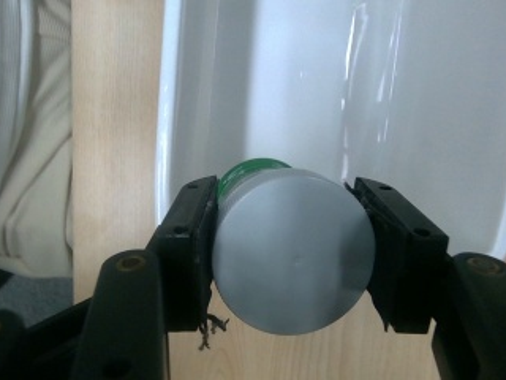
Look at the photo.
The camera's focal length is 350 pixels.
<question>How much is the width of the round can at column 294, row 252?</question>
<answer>About 3.9 cm</answer>
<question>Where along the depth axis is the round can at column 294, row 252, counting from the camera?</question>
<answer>About 8.3 cm</answer>
